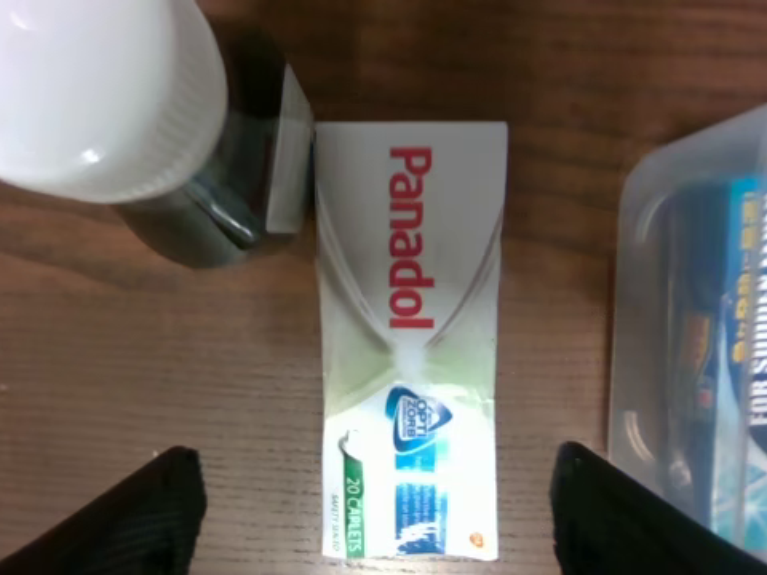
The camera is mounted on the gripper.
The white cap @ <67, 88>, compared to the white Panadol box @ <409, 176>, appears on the left side in the image.
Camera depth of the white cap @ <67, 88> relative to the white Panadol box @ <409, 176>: closer.
